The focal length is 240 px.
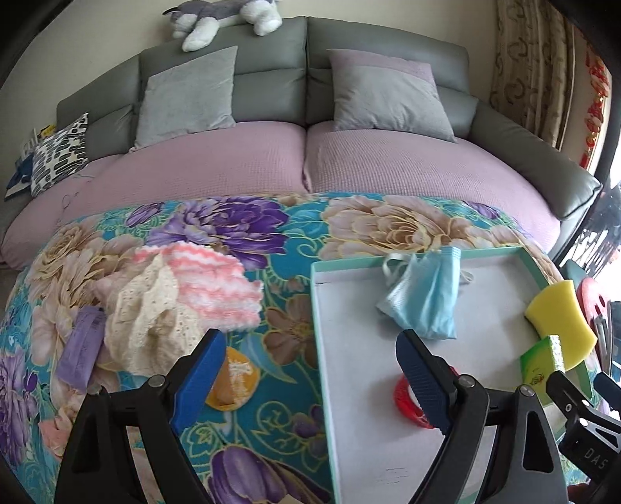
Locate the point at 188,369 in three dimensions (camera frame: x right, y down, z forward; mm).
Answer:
(-46, 44, 74)

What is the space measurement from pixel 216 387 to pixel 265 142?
56.2cm

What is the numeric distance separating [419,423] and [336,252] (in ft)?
0.640

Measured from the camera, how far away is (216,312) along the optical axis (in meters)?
0.175

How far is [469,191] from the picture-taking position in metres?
0.415

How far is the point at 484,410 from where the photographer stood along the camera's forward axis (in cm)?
4.8

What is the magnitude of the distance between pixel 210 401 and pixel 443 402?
158 mm

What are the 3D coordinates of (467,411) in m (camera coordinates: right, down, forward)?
(0.049, 0.048, 0.050)

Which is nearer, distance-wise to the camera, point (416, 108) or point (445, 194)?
point (445, 194)

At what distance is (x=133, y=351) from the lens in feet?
0.374

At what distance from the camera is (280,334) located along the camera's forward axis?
0.200 metres

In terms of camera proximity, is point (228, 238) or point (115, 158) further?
point (115, 158)

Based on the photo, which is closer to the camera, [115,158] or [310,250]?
[310,250]

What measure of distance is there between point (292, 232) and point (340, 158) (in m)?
0.273

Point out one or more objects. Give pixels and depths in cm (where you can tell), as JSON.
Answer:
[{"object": "plush dog", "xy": [220, 14]}, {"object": "floral tablecloth", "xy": [271, 241], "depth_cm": 28.3}, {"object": "tray", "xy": [322, 350]}]

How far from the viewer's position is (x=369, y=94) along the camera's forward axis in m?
0.601

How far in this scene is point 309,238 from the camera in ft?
0.942

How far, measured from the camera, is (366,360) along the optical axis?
179 mm
